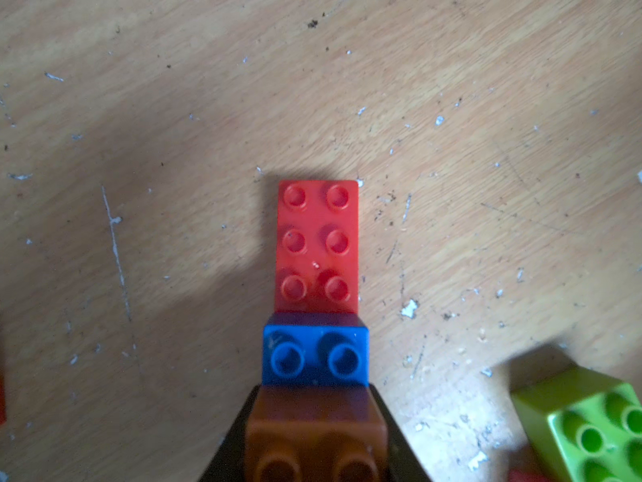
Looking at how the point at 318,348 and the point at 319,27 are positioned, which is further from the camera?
the point at 319,27

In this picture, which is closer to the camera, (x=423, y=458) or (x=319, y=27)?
(x=423, y=458)

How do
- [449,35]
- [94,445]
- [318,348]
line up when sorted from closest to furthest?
1. [318,348]
2. [94,445]
3. [449,35]

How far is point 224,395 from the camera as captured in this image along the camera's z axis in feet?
0.367

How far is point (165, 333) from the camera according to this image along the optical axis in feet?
0.375

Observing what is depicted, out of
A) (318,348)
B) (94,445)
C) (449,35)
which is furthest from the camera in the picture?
(449,35)

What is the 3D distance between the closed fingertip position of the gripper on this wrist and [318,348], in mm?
28

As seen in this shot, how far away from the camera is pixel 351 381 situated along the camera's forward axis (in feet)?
0.259

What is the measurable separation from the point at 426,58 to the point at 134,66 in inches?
5.57

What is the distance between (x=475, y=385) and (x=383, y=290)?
5.2 centimetres

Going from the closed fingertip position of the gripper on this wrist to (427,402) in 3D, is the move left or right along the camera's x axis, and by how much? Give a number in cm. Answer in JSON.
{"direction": "right", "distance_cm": 4.8}

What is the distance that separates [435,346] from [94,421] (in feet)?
0.487

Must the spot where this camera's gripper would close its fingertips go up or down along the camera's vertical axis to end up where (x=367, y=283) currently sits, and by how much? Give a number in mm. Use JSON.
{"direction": "up", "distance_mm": 34}

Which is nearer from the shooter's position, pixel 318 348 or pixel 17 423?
pixel 318 348

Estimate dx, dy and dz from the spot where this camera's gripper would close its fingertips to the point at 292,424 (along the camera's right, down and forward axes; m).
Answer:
(-0.002, -0.013, -0.035)

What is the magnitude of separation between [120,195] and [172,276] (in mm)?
44

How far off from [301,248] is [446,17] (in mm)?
127

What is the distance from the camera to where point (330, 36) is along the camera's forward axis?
0.131m

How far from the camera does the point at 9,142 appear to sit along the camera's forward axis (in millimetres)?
123

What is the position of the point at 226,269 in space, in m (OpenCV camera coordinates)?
(-0.042, 0.012, 0.118)

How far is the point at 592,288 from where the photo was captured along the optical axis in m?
0.120

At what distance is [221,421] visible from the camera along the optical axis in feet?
0.363

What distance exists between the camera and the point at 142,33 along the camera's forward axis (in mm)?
131

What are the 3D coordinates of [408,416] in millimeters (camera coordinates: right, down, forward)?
(36, 68, 113)

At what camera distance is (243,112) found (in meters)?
0.127

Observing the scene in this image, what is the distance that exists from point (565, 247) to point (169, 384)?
7.06 inches

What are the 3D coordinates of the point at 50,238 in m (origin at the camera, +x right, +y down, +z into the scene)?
(-0.125, -0.001, 0.118)
